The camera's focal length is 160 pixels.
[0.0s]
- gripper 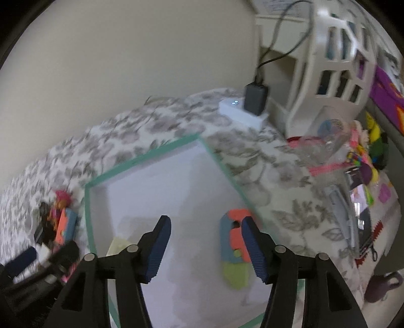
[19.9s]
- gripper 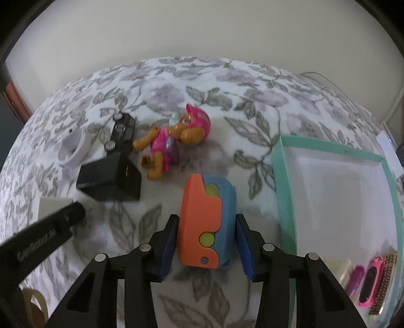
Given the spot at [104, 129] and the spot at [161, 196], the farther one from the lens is the spot at [104, 129].
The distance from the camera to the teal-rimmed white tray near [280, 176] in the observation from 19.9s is 0.12 m.
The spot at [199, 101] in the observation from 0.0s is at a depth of 0.39 m.
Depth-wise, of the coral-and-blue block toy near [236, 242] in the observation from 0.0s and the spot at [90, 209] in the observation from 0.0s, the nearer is the coral-and-blue block toy near [236, 242] in the observation from 0.0s.
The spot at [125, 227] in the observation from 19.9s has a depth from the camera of 0.12 m.
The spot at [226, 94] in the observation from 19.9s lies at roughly 0.20 m from the camera.
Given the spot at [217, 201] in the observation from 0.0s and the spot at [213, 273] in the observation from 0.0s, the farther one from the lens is the spot at [217, 201] in the observation from 0.0s.
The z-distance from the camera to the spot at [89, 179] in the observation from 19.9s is 0.10 m.
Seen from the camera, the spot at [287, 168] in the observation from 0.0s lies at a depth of 0.26 m.
